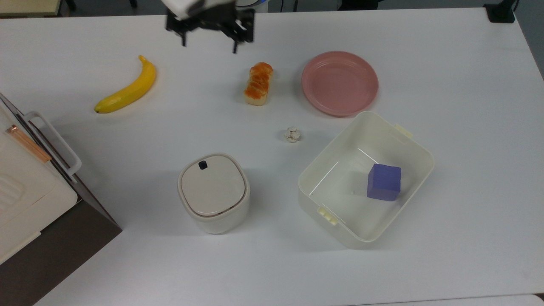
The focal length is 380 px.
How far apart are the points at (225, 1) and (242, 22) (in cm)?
8.2
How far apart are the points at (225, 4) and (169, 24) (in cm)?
12.8
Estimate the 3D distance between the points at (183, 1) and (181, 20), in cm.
16.9
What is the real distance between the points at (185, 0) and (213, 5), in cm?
6.6
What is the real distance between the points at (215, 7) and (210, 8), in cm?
0.7
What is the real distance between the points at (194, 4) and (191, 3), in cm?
0.8
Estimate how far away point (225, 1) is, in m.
0.56
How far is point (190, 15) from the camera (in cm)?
61.7
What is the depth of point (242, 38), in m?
0.67
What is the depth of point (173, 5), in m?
0.50
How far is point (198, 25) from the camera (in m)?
0.63
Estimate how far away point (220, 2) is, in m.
0.55
